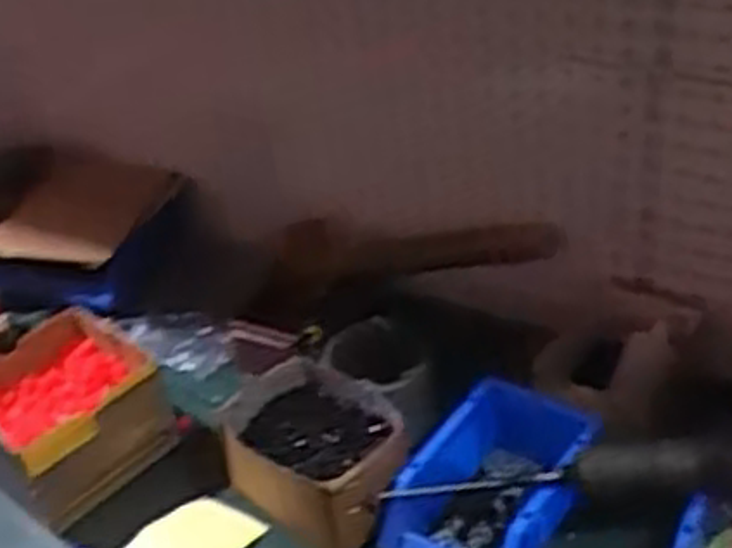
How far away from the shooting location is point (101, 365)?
42.41 inches

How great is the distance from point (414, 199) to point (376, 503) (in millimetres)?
331

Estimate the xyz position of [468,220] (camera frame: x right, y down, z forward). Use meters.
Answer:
(0.099, -0.052, 1.115)

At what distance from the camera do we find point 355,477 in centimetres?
91.2

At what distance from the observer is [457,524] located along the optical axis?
0.960 m

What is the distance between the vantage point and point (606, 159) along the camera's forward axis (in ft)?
3.348

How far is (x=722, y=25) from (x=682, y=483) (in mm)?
353

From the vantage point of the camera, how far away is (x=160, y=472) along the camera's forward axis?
1093 mm

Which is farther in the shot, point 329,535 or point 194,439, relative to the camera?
point 194,439

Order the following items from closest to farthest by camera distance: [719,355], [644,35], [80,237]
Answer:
[644,35]
[719,355]
[80,237]

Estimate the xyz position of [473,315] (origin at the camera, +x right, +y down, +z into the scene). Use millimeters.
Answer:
(101, 39, 1085)

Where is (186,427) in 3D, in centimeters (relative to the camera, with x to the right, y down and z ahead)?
(-17.0, 14.6, 109.3)

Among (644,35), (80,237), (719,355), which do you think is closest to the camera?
(644,35)

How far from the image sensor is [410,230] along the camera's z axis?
3.727 ft

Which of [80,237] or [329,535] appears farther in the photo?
[80,237]

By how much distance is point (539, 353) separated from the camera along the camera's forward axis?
39.41 inches

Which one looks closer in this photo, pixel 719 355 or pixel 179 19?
pixel 719 355

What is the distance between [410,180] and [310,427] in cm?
27.1

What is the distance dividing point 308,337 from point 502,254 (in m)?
0.201

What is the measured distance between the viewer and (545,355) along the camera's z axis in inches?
39.48

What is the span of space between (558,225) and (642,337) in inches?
5.26

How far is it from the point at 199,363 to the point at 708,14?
0.589 metres

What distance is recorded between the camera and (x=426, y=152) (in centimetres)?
110.0
